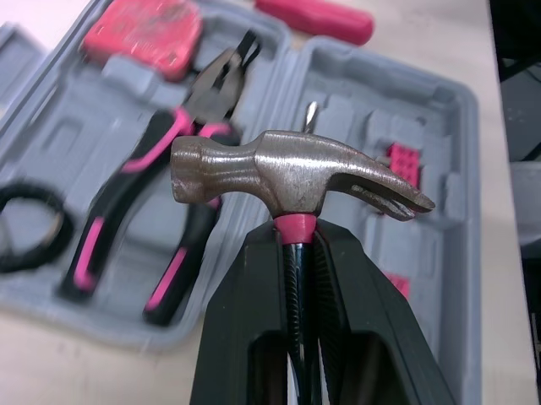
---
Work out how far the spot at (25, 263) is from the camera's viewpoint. The distance from the camera to the spot at (25, 263) comes out to 0.146 metres.
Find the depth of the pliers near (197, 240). From where the picture was taken, the pliers near (197, 240) are about 0.159 metres away.
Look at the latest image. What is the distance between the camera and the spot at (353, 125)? From where the picture was taken, the spot at (353, 125) is about 0.203 metres away.
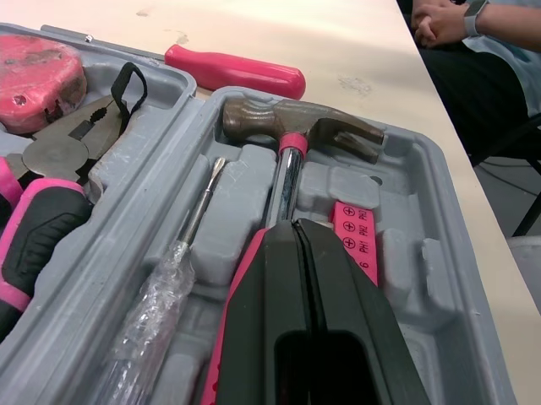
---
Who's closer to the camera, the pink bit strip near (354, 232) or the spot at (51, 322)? Between the pink bit strip near (354, 232) and the spot at (51, 322), the lens is nearest to the spot at (51, 322).
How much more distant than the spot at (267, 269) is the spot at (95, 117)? Along the viewing axis, the spot at (95, 117) lies beyond the spot at (267, 269) by 0.073 metres.
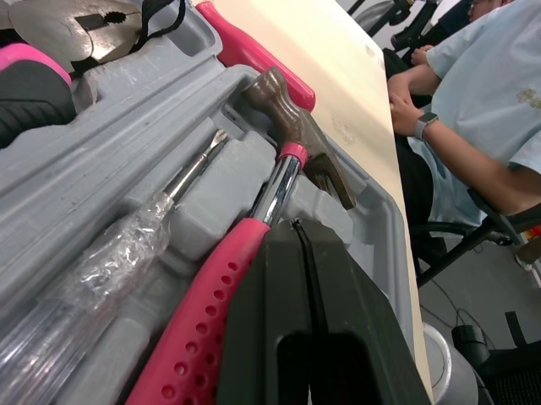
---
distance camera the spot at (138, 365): The distance from the camera to the spot at (138, 365) comes out to 0.074 metres.
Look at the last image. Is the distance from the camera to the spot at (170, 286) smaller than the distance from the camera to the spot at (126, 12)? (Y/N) Y
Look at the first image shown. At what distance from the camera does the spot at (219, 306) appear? Seen from the camera, the spot at (219, 306) lies at a depth of 0.067 metres.
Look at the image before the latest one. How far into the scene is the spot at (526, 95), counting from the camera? Relative to the camera, the spot at (526, 95) sits at a depth of 0.761 metres.
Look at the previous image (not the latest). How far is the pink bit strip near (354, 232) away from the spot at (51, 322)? The Euclidean distance from the pink bit strip near (354, 232) to the spot at (51, 322) measures 0.099 metres.
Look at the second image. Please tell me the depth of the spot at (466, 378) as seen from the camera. The scene depth at the spot at (466, 378) is 0.097 metres.
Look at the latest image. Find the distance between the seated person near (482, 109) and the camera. The estimated depth of the seated person near (482, 109) from the camera is 0.794 metres.
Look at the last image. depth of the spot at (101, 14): The range from the camera to the spot at (101, 14) is 0.118 metres.
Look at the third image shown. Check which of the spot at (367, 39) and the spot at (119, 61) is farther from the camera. Of the spot at (367, 39) and the spot at (119, 61), the one with the larger depth is the spot at (367, 39).
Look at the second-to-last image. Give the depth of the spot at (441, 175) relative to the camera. The distance between the lens and the spot at (441, 175) is 0.154 metres.
